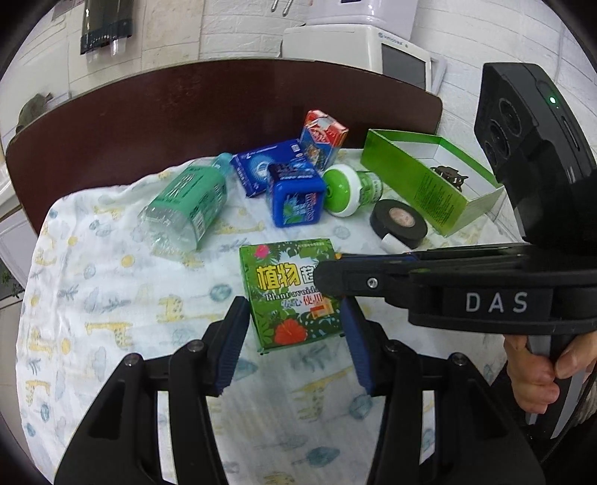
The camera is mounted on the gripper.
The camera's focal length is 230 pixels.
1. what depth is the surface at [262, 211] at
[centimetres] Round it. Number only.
25
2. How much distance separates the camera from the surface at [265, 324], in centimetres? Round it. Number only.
11
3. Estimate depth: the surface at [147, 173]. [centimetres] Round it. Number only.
24
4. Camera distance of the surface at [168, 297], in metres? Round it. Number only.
0.17
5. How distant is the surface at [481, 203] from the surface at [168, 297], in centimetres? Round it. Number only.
42
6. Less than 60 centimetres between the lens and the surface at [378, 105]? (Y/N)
Y
